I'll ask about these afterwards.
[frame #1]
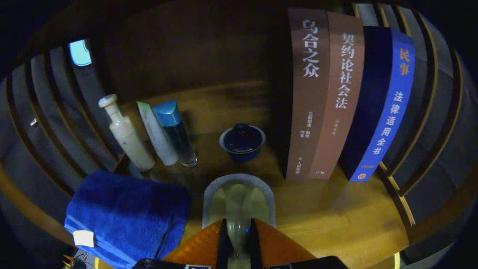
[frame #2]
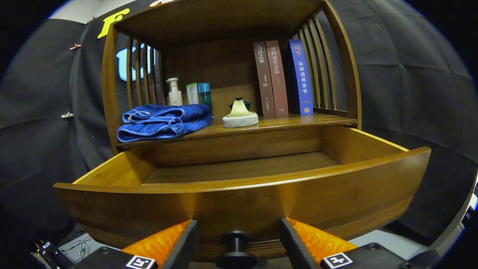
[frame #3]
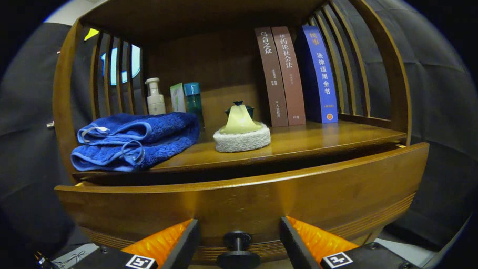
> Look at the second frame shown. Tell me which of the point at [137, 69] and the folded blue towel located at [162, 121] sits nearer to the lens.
the folded blue towel located at [162, 121]
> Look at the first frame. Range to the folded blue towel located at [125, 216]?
154 millimeters
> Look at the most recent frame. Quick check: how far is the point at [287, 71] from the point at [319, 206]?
300 millimeters
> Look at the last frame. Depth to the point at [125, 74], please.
367 millimeters
